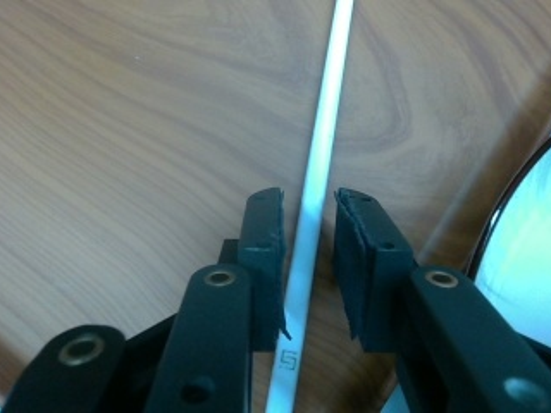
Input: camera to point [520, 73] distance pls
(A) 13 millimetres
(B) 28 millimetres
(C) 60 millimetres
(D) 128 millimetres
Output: (D)
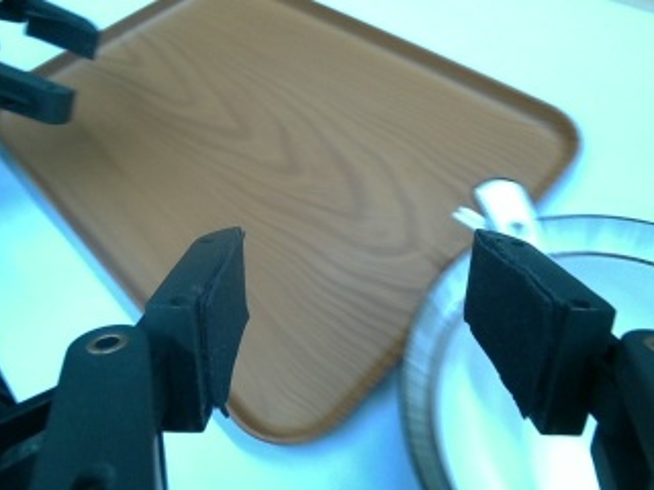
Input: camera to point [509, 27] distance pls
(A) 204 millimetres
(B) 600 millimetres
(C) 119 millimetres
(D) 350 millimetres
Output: (D)
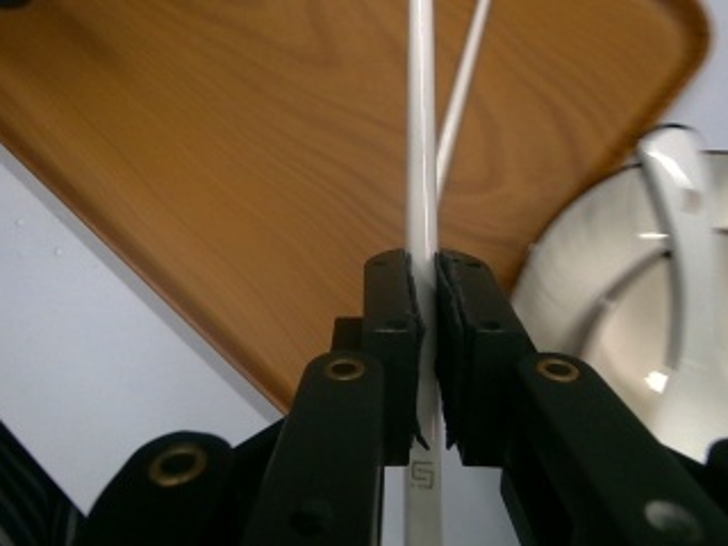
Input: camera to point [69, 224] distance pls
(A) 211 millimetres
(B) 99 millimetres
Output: (A)
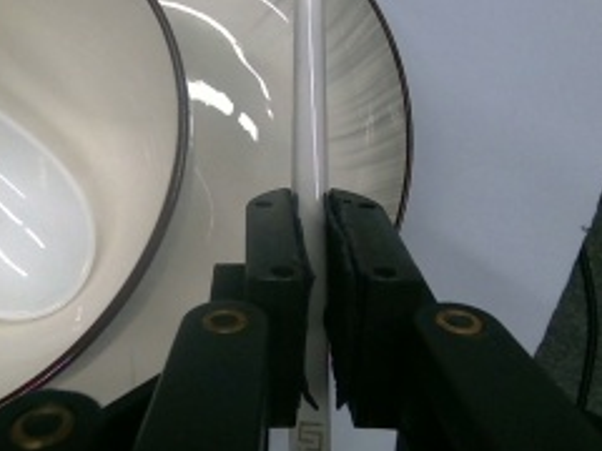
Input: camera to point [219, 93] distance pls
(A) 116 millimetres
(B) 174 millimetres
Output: (B)
